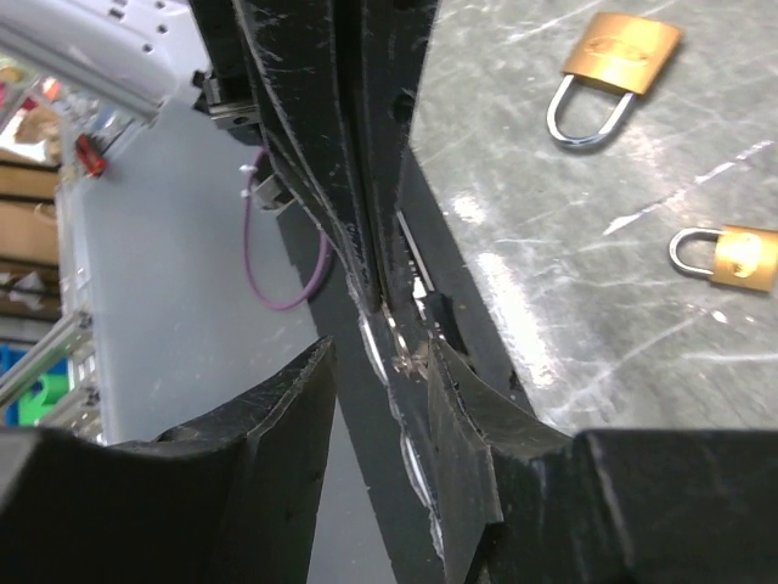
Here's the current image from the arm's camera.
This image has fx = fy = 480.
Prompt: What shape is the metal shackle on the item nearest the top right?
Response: U-shaped

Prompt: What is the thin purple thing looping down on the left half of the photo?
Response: A cable

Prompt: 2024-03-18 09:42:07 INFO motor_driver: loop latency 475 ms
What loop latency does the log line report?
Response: 475 ms

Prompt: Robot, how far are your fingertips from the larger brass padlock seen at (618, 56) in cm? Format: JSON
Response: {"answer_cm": 32}

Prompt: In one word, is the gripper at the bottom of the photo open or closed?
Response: Open

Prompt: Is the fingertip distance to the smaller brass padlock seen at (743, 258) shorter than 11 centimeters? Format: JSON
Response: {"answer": false}

